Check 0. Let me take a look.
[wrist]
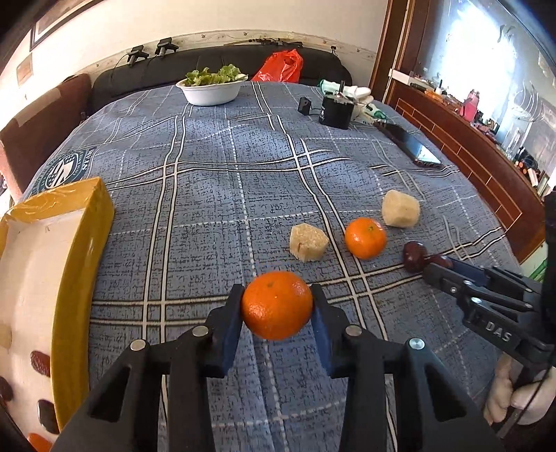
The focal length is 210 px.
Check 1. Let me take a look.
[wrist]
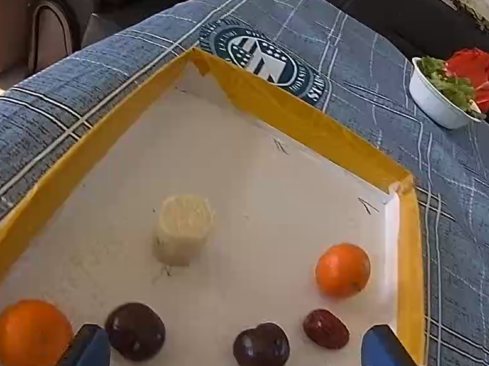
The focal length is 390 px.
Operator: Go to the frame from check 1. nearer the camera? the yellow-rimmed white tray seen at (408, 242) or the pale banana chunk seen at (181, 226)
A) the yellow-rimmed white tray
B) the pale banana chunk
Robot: B
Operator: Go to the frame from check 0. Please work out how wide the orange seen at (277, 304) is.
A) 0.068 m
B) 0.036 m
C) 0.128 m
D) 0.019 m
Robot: B
